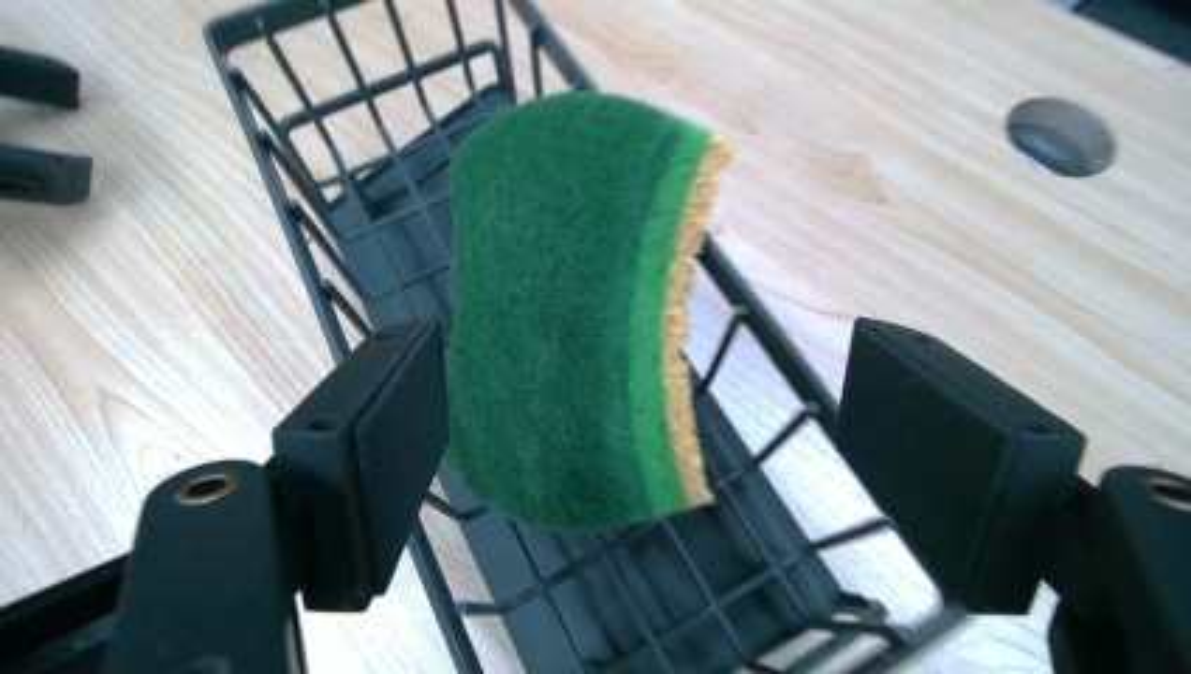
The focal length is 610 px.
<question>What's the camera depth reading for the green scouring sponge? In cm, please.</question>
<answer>13.4 centimetres</answer>
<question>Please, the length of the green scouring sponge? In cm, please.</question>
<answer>9.7 centimetres</answer>
